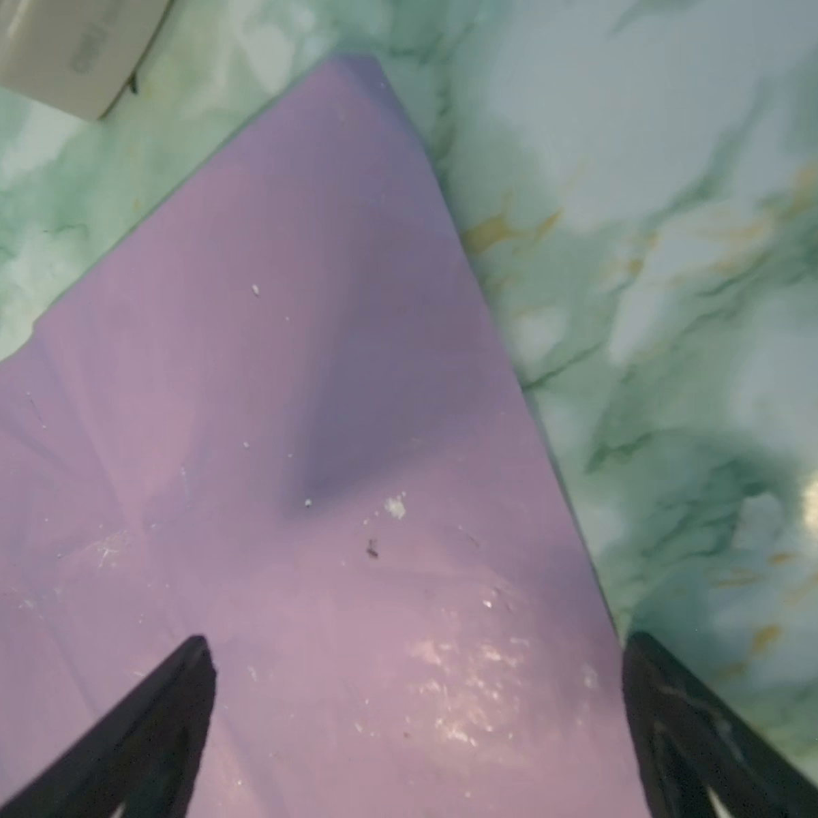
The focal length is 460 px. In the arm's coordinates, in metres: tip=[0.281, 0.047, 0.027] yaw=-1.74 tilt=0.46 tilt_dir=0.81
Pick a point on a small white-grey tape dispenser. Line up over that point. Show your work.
Small white-grey tape dispenser: pixel (56, 49)
Going straight down, the gripper lands at: (437, 611)
Error right in the image ≈ -0.082 m
Error up in the image ≈ 0.117 m
Image right, in the arm's axes = (cos(yaw), sin(yaw)) = (cos(-1.74), sin(-1.74)) = (-0.168, -0.986)
Image up, in the arm's axes = (-sin(yaw), cos(yaw)) = (0.986, -0.168)
Move = error right · image right + error up · image up = -0.082 · (-0.168, -0.986) + 0.117 · (0.986, -0.168) = (0.129, 0.061) m
Goal = tip + move = (0.281, 0.047) + (0.129, 0.061) = (0.410, 0.108) m
Length of the move = √(0.129² + 0.061²) = 0.143 m
Lined up already (within 0.02 m)? 0.143 ≥ 0.02, so no
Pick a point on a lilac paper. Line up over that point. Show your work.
Lilac paper: pixel (269, 362)
Going straight down, the gripper lands at: (437, 611)
Error right in the image ≈ -0.044 m
Error up in the image ≈ 0.053 m
Image right, in the arm's axes = (cos(yaw), sin(yaw)) = (cos(-1.74), sin(-1.74)) = (-0.168, -0.986)
Image up, in the arm's axes = (-sin(yaw), cos(yaw)) = (0.986, -0.168)
Move = error right · image right + error up · image up = -0.044 · (-0.168, -0.986) + 0.053 · (0.986, -0.168) = (0.060, 0.034) m
Goal = tip + move = (0.281, 0.047) + (0.060, 0.034) = (0.341, 0.081) m
Length of the move = √(0.060² + 0.034²) = 0.069 m
Lined up already (within 0.02 m)? 0.069 ≥ 0.02, so no
